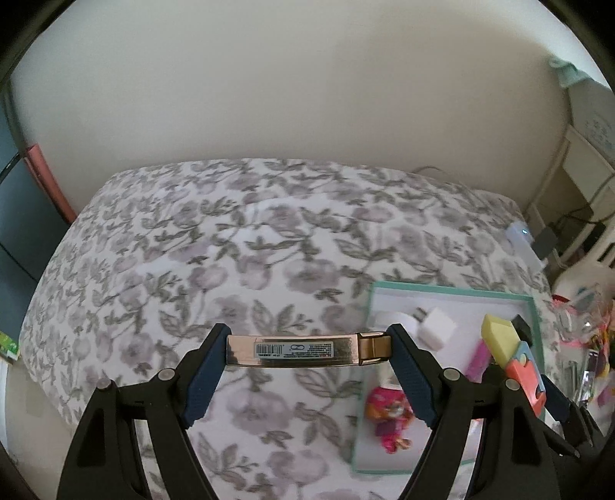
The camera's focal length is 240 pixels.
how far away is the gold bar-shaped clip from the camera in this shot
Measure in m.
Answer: around 0.103m
